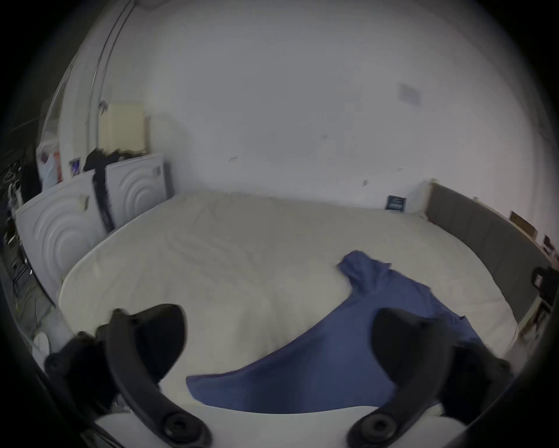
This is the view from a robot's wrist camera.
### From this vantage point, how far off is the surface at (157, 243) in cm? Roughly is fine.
approx. 53 centimetres

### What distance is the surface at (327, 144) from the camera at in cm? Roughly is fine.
approx. 102 centimetres

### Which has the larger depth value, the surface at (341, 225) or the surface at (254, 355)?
the surface at (341, 225)

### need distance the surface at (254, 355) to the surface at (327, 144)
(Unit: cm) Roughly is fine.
approx. 117 centimetres

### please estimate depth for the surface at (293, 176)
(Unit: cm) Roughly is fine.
approx. 115 centimetres

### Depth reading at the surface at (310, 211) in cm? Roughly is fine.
approx. 94 centimetres

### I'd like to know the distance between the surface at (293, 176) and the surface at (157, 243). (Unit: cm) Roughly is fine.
approx. 94 centimetres

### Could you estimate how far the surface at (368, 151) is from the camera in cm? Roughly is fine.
approx. 100 centimetres

